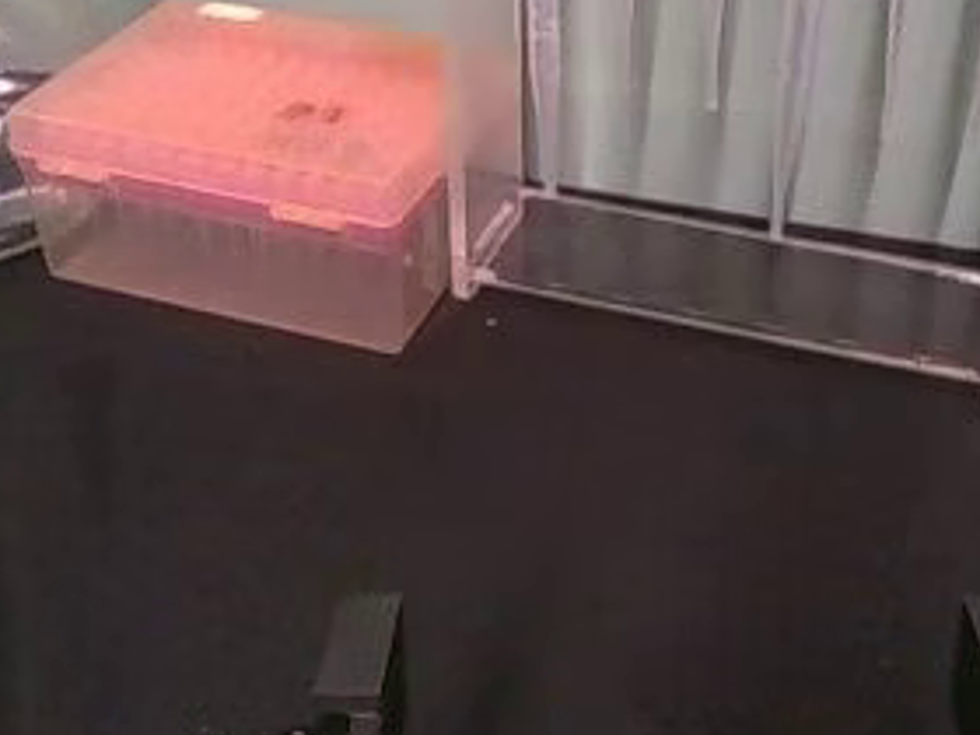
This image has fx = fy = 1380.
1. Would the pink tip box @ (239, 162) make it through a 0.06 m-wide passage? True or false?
false
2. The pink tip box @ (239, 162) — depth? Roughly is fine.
roughly 0.35 m
